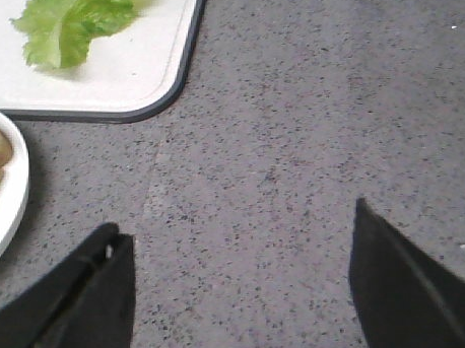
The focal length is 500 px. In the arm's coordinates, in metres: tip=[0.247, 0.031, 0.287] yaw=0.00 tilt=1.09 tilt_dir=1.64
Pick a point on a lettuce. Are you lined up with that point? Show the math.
Lettuce: at (88, 6)
Going straight down, the gripper lands: below the picture
Error right in the picture ≈ -0.150 m
Error up in the picture ≈ 0.323 m
Picture right, in the arm's axes = (cos(yaw), sin(yaw)) = (cos(0.00), sin(0.00)) = (1.000, 0.000)
Picture up, in the arm's axes = (-sin(yaw), cos(yaw)) = (0.000, 1.000)
Move = error right · picture right + error up · picture up = -0.150 · (1.000, 0.000) + 0.323 · (0.000, 1.000) = (-0.150, 0.323) m
New position = tip + move = (0.247, 0.031) + (-0.150, 0.323) = (0.097, 0.354) m
Distance to move = √((-0.150)² + 0.323²) = 0.356 m
Lined up (within 0.02 m)? 0.356 ≥ 0.02, so no
